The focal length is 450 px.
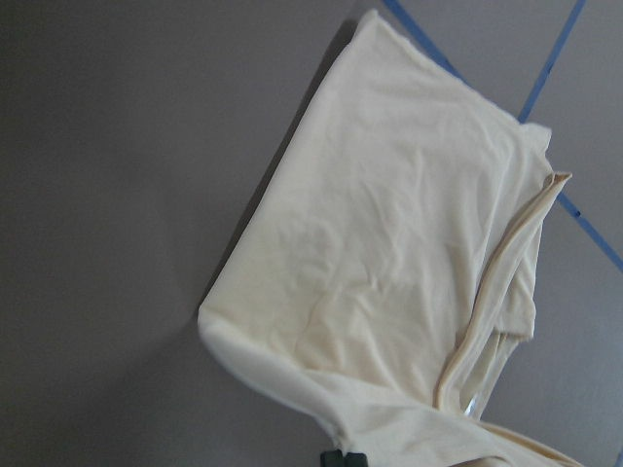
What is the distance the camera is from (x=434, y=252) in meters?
0.375

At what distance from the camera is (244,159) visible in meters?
0.298

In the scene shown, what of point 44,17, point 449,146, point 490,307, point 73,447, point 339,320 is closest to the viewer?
point 44,17

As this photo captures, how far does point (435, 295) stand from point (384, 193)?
3.98 inches

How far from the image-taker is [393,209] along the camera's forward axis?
351 millimetres

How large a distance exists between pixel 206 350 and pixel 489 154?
0.274m

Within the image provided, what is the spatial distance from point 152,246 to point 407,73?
219 millimetres

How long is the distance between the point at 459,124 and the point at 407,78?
61 millimetres

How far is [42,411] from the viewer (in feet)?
0.858

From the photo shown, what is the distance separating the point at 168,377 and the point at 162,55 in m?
0.200

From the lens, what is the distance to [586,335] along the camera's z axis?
514 millimetres

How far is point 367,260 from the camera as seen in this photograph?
34.6 cm

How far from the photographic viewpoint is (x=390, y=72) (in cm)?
33.1

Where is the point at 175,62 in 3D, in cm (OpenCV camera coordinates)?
(-8.2, -10.4, 27.2)

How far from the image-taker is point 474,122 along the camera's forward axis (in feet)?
1.212

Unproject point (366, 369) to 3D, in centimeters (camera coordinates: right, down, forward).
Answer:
(4.1, 10.0, 34.2)

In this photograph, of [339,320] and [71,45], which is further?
[339,320]

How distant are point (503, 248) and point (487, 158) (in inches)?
3.34

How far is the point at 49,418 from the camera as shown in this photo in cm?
26.4

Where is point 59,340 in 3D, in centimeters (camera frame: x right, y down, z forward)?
(-14.5, 6.0, 26.0)

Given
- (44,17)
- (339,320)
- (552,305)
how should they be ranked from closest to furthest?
1. (44,17)
2. (339,320)
3. (552,305)

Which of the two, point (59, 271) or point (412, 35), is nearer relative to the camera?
point (59, 271)

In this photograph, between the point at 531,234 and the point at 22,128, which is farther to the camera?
the point at 531,234
